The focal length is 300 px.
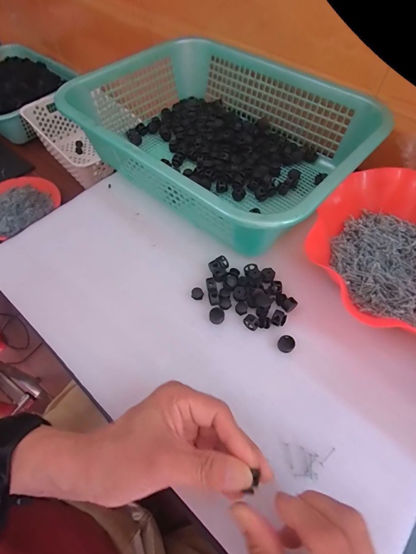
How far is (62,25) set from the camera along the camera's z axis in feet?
4.165

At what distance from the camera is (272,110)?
495 millimetres

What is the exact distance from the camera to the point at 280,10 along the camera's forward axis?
16.06 inches

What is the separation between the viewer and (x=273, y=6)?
411 millimetres

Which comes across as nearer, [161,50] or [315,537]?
[315,537]

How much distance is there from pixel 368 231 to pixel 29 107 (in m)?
0.858

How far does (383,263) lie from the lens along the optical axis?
0.350 metres

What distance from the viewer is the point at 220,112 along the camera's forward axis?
53.5 cm

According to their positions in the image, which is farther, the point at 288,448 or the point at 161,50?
the point at 161,50

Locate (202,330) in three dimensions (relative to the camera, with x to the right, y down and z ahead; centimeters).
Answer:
(-0.6, 6.0, 33.3)

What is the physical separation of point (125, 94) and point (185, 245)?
290 millimetres

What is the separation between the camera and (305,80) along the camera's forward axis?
17.31 inches

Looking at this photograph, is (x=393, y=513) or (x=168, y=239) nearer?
(x=393, y=513)

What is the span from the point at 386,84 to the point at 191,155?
276 mm

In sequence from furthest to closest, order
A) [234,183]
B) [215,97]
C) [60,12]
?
[60,12]
[215,97]
[234,183]

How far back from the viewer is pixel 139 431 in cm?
21.2

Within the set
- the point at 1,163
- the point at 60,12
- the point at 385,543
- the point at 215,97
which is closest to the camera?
the point at 385,543

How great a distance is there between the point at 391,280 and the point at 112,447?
32.3cm

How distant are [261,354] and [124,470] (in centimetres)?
17.1

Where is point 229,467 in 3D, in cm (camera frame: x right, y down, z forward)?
(1.5, 12.9, 20.3)

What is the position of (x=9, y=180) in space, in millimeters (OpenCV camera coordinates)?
(-488, -237, 736)

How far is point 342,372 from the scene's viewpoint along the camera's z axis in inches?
12.00

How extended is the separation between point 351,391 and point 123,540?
0.972ft
